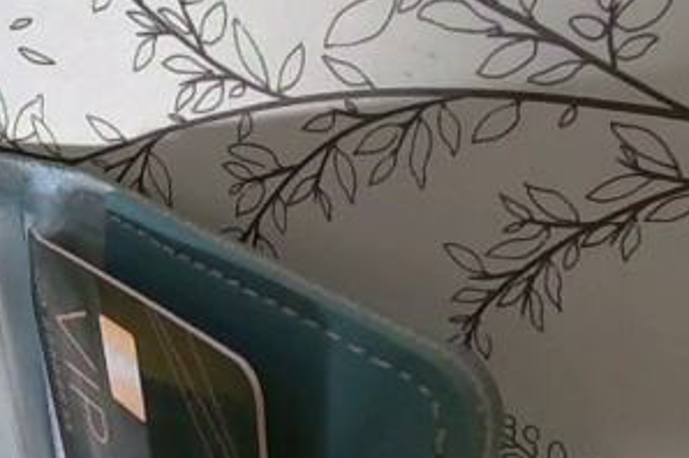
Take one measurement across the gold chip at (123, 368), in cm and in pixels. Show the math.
True size ≈ 1.2 cm
Edge pixels: (116, 325), (130, 411)
Size in the image = sqrt((130 - 116)^2 + (411 - 325)^2) = 87 px
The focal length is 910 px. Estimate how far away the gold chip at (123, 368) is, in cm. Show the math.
Depth = focal length * true size / size in the image = 910 * 1.2 / 87 = 12.6 cm
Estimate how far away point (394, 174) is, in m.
0.100
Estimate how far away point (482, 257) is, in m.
0.099
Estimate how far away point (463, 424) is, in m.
0.087
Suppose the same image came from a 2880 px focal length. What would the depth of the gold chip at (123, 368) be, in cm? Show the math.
Depth = focal length * true size / size in the image = 2880 * 1.2 / 87 = 39.7 cm
